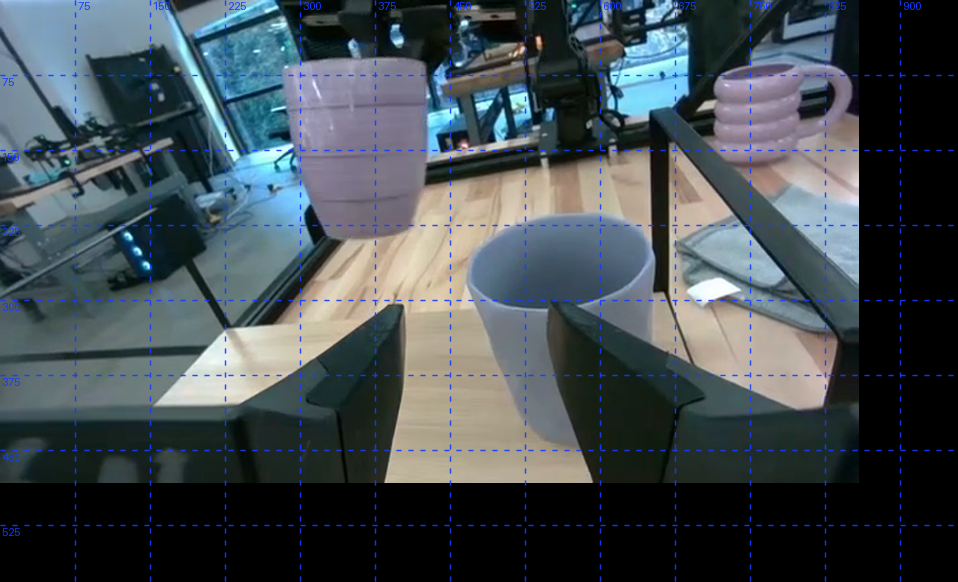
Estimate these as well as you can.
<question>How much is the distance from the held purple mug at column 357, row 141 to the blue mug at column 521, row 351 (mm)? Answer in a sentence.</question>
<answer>Measured in 3D, the distance from the held purple mug at column 357, row 141 to the blue mug at column 521, row 351 is 140 mm.</answer>
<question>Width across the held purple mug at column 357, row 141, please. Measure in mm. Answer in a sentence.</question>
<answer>The true width of the held purple mug at column 357, row 141 is 76 mm.</answer>
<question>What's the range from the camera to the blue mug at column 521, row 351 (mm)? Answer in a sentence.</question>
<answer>From the viewpoint of this photo, the blue mug at column 521, row 351 is 201 mm away.</answer>
